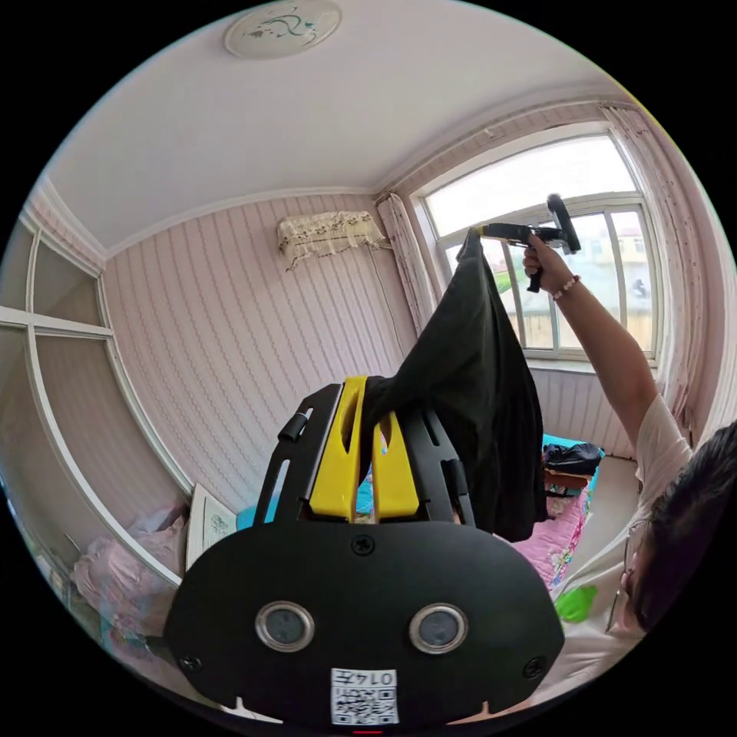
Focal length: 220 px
**Say whether the spot at pixel 416,211 sits closer to the lens than the spot at pixel 221,477 does. Yes or no?**
No

**farther from camera: the spot at pixel 378,312 than the spot at pixel 250,252? Yes or no?**
Yes

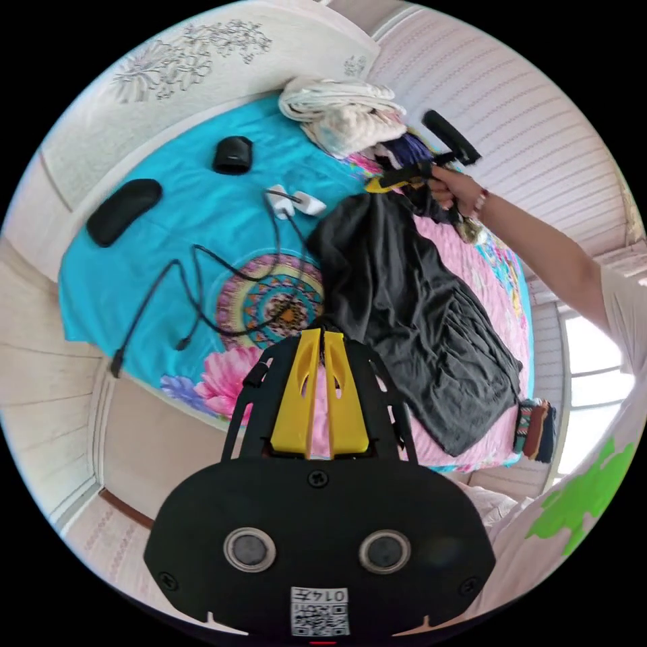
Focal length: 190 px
**Say whether the spot at pixel 173,319 sits closer to the lens than the spot at pixel 231,252 does. Yes or no?**
Yes

**farther from camera: the spot at pixel 488,274 than the spot at pixel 240,278? Yes or no?**
Yes

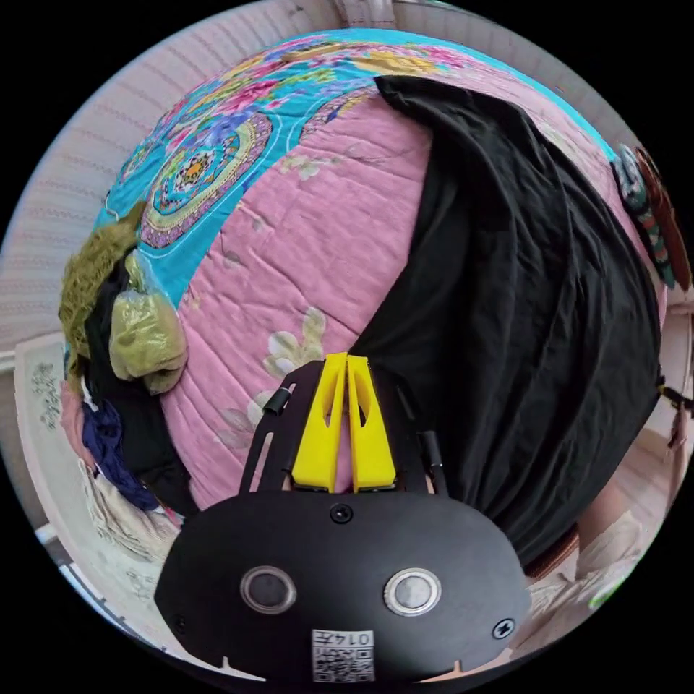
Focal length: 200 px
**Say whether the spot at pixel 197,486 sits closer to the lens than the spot at pixel 355,236 does. Yes or no?**
No

